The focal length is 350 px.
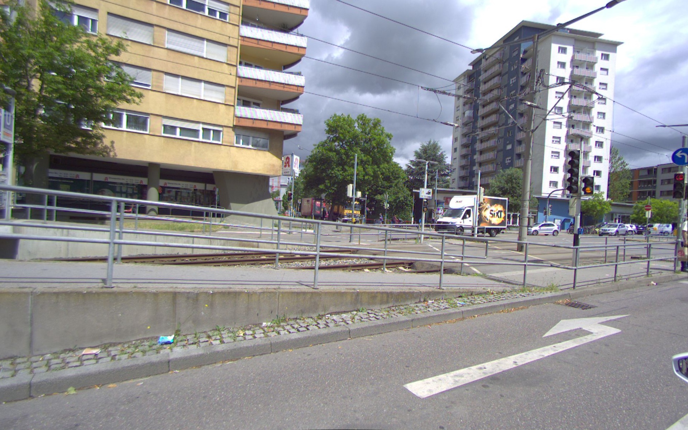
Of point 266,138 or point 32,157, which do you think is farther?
point 266,138

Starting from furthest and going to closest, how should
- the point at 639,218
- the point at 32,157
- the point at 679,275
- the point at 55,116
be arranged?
the point at 639,218, the point at 32,157, the point at 55,116, the point at 679,275

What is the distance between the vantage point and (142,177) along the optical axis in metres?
26.0

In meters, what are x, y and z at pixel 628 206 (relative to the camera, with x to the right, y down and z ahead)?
(54.82, -1.97, 68.60)

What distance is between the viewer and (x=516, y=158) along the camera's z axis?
7298 centimetres

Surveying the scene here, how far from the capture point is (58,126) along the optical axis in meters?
17.8

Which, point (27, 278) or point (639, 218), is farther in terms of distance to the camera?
point (639, 218)

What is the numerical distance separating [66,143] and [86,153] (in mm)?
4959

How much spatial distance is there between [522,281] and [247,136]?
22610mm

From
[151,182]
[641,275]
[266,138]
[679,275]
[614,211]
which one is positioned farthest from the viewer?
[614,211]

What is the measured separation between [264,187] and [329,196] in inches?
336

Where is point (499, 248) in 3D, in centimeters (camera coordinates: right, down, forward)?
(669, 130, 1542)

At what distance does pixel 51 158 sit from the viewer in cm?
2334

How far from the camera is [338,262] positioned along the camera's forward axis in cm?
1013

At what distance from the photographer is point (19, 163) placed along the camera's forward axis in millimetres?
22275

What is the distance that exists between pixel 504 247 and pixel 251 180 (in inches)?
744

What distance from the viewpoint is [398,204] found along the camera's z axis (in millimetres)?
63488

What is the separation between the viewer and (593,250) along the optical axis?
1604 centimetres

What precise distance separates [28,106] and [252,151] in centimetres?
1224

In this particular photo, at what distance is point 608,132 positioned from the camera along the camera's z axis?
2760 inches

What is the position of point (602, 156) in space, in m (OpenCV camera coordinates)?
(50.54, -11.62, 69.75)

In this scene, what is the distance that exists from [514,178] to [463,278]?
168 feet

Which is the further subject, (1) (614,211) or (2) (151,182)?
(1) (614,211)
